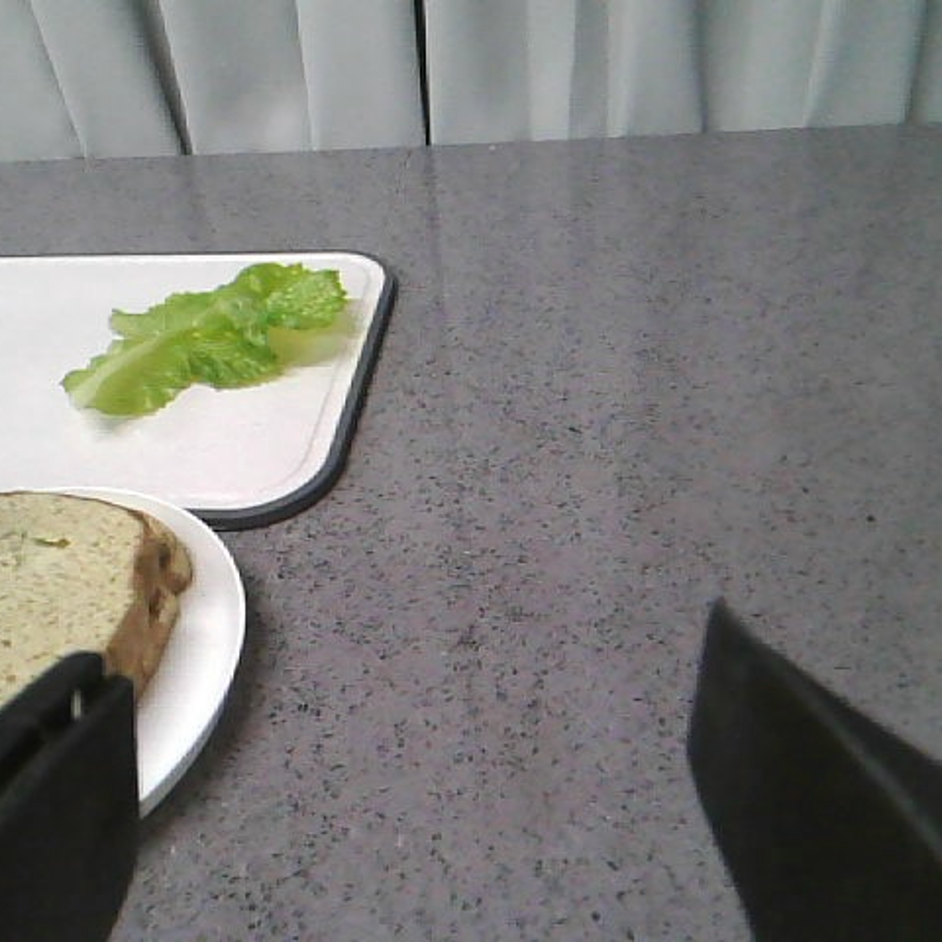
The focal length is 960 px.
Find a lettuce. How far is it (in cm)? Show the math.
Position in the image: (209, 338)
Edge pixels: (63, 387), (344, 295)
Apparent size = sqrt((344 - 63)**2 + (387 - 295)**2) = 296 px
Real size ~ 15.0 cm
Depth = focal length * real size / apparent size = 960 * 15.0 / 296 = 48.6 cm
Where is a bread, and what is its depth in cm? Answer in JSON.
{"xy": [8, 583], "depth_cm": 34.4}
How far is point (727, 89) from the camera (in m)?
0.693
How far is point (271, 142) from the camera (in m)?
0.767
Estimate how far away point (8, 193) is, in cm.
74.7
